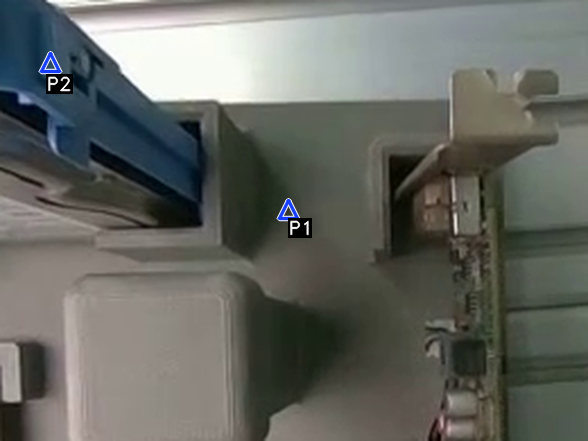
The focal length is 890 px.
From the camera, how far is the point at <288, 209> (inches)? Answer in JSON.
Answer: {"result_in": 10.9}
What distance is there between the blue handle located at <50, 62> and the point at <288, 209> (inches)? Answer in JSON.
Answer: {"result_in": 5.7}
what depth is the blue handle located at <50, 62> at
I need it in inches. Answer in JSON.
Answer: {"result_in": 5.5}
